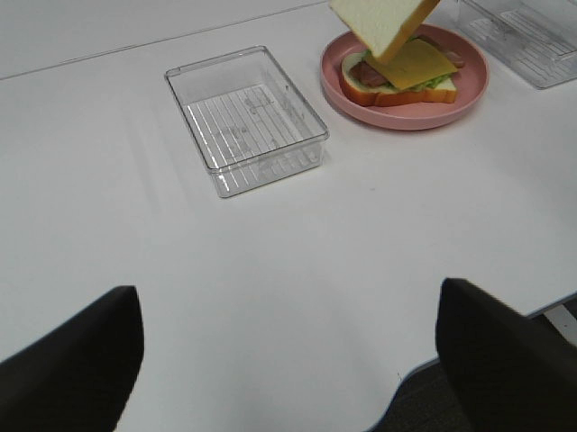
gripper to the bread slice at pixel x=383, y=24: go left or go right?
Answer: right
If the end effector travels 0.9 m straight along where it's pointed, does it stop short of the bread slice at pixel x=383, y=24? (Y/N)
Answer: N
